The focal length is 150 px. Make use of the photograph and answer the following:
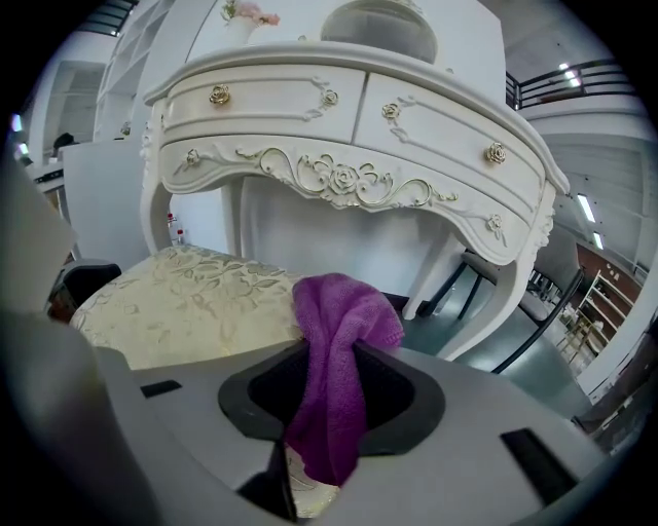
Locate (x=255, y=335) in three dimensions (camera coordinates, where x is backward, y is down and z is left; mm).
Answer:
(-119, 61, 65)

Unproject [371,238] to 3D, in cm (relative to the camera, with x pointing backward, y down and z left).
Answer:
(-67.7, -11.4, -18.2)

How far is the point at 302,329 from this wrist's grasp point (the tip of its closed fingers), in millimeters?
15

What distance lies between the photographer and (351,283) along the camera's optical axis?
5.12 inches

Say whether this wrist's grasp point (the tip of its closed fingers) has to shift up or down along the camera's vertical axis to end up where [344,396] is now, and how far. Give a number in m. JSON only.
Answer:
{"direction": "down", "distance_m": 0.035}

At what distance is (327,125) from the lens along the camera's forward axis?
171 millimetres

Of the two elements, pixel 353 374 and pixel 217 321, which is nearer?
pixel 353 374

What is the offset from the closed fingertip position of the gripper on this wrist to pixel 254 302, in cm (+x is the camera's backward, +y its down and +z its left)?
(-4.4, -1.3, 7.3)

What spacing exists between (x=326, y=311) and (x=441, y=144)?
10.38 inches

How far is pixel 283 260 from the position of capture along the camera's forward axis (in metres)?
0.774

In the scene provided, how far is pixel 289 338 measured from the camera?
12.4 cm

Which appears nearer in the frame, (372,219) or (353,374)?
(353,374)

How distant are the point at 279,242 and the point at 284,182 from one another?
1.817 feet

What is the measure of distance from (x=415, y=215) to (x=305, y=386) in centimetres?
70.1

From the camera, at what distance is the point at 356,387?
0.286 feet

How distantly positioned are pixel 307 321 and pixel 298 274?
0.112 metres

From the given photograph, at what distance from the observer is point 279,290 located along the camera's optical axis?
0.575ft

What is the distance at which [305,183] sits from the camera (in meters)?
0.206

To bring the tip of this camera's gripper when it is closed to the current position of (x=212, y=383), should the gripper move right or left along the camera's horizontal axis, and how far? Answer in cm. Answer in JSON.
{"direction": "left", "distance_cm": 4.0}

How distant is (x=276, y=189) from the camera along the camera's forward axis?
1.993ft

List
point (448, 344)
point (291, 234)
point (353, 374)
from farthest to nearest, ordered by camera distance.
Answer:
point (291, 234)
point (448, 344)
point (353, 374)

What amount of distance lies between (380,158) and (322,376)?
250 mm

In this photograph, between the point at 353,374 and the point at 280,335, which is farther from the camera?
the point at 280,335

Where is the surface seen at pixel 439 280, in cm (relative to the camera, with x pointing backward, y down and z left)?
(-72.8, 9.0, -57.9)

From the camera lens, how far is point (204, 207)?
66.0cm

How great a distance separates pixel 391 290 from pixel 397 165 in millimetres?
715

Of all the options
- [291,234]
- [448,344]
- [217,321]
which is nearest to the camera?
[217,321]
